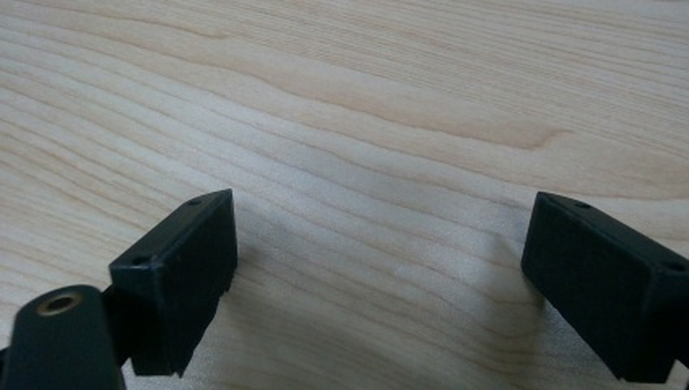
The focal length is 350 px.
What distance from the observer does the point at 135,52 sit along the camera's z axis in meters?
0.142

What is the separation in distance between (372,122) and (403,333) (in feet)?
0.229

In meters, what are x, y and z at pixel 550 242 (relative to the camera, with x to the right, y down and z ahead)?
(0.047, 0.011, 0.080)

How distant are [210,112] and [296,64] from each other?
38 millimetres

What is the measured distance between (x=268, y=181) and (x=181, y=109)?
0.046m

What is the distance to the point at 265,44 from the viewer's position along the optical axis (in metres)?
0.143

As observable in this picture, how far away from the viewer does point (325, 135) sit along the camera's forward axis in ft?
0.399

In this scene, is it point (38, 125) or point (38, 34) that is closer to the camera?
point (38, 125)

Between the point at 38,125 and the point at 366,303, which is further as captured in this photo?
the point at 38,125

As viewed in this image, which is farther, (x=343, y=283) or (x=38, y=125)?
(x=38, y=125)

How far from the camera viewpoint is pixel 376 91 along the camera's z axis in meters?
0.131

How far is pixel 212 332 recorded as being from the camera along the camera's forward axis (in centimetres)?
9.3

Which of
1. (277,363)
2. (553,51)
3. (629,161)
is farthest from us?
(553,51)

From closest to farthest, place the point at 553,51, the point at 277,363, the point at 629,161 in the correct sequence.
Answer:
the point at 277,363 < the point at 629,161 < the point at 553,51

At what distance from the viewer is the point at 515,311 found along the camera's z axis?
0.095m

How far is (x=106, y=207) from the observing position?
0.110 meters

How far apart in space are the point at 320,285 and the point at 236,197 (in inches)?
1.53

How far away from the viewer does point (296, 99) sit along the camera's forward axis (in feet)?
0.424

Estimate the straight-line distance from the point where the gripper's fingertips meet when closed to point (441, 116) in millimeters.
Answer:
45

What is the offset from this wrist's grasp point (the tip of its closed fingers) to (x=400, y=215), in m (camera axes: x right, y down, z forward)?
(0.008, 0.000, -0.004)

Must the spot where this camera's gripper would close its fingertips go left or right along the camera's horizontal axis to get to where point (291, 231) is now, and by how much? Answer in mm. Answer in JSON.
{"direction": "left", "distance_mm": 24}

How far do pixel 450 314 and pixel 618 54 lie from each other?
0.128 metres

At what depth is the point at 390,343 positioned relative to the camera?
0.301 feet

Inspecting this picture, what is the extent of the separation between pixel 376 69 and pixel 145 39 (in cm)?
9.6

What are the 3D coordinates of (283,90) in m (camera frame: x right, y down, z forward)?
(-0.022, -0.039, 0.132)

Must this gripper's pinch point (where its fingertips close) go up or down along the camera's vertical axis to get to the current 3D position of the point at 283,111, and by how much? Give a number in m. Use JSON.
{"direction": "up", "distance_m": 0.036}

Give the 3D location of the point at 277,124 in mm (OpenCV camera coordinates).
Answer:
(-23, -25, 124)
